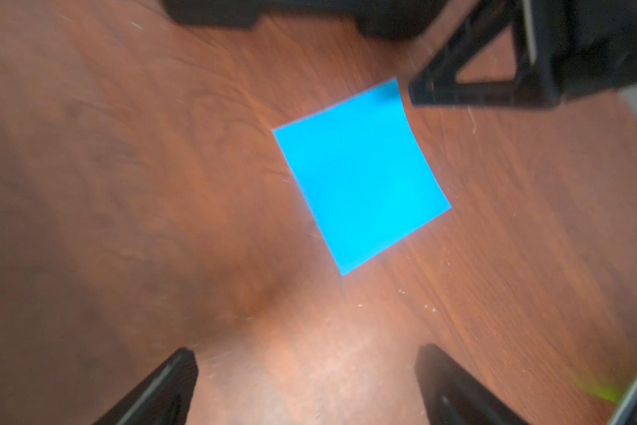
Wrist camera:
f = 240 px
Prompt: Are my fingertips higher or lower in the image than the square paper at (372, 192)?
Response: The fingertips are lower in the image.

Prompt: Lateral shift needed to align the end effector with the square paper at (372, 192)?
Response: About 5.2 cm to the right, I think.

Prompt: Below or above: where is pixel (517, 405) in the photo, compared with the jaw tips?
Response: Pixel (517, 405) appears below the jaw tips in the photo.

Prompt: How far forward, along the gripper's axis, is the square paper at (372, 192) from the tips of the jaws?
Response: The square paper at (372, 192) is 12.2 cm ahead.

